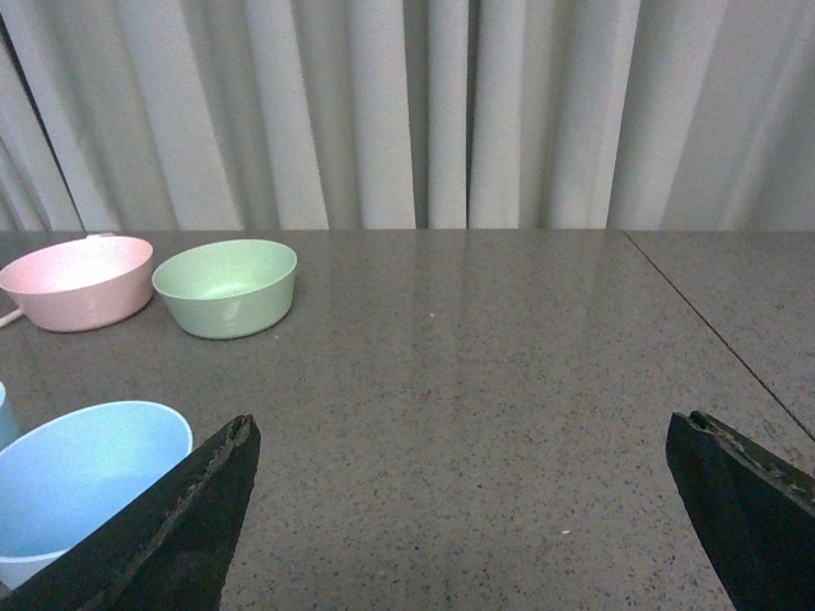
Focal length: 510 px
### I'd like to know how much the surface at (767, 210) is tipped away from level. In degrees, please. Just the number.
84

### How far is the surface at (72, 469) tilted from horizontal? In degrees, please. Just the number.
72

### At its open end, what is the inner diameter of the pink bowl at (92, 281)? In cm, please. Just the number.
11

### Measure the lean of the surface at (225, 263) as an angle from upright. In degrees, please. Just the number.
17

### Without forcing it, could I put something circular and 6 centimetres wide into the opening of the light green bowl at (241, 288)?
Yes.

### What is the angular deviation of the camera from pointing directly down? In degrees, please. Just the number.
61

